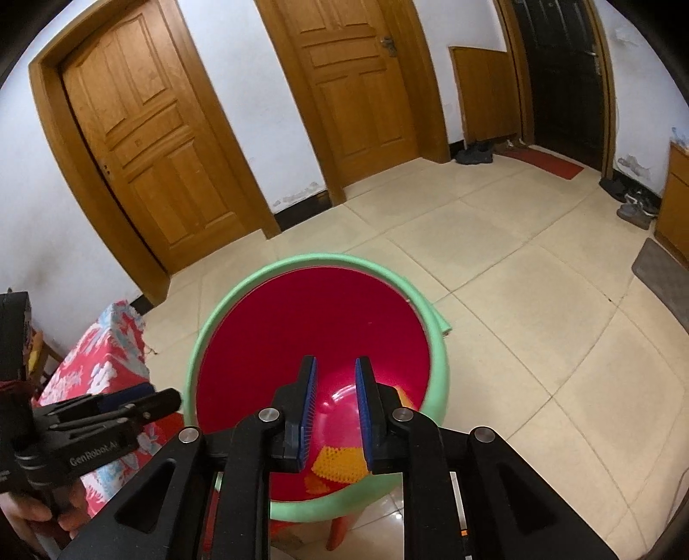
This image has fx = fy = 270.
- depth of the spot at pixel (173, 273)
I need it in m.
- 1.647 meters
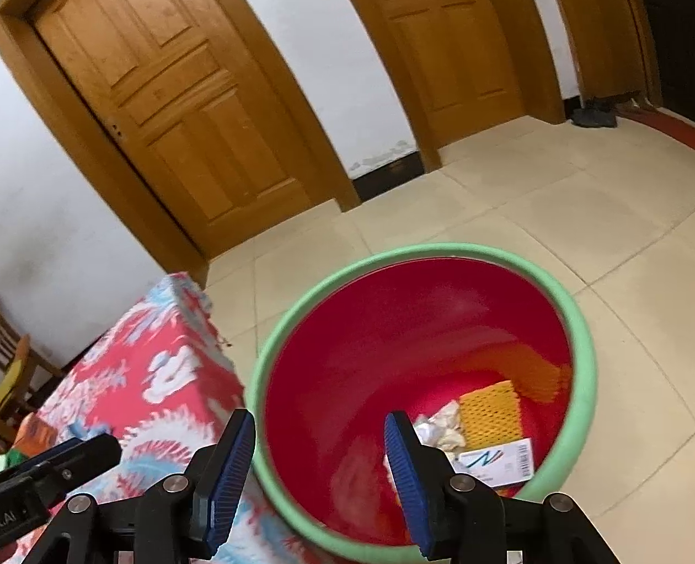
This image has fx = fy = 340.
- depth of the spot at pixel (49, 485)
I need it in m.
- 0.081 meters
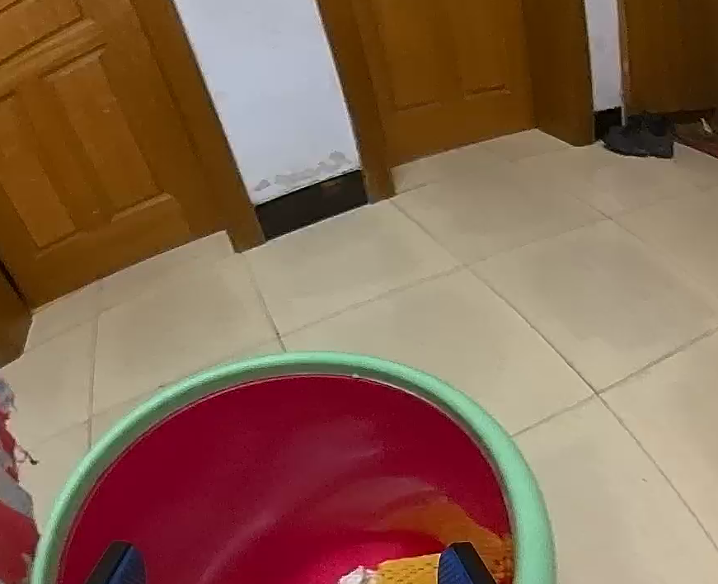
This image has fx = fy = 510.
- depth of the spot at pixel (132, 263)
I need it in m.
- 1.652 meters
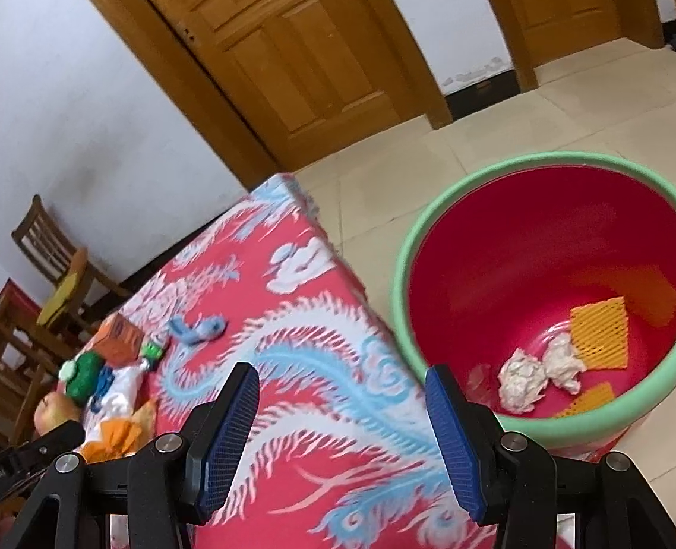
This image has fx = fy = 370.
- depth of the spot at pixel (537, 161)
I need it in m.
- 0.281 meters
